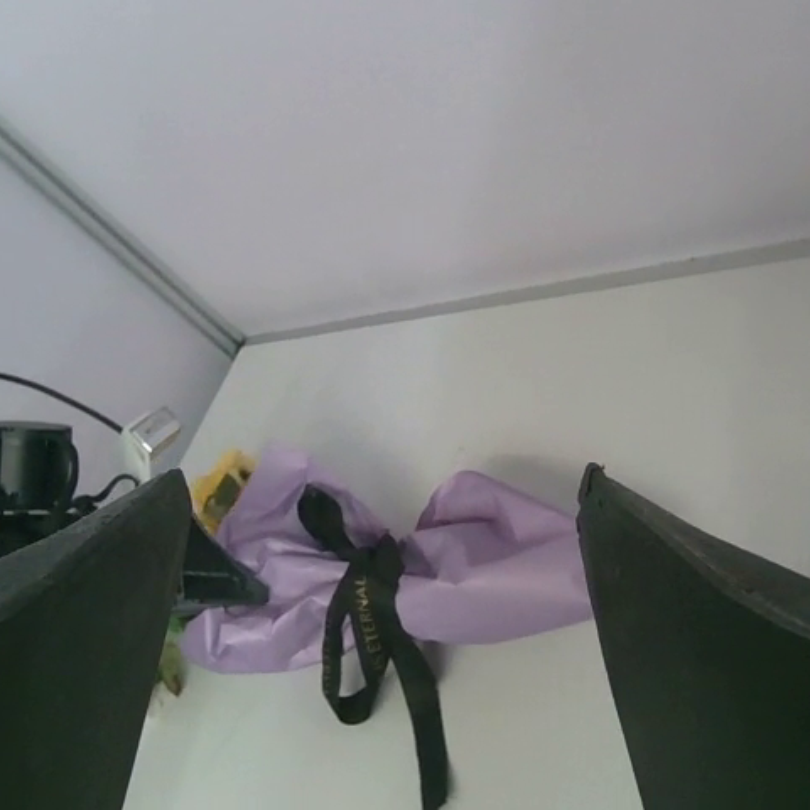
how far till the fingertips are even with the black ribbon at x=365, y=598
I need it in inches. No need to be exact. 6 inches in the pointing direction.
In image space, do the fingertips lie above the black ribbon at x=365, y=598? Yes.
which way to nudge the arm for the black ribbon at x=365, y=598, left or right Left, I think.
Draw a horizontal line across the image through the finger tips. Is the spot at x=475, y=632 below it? Yes.
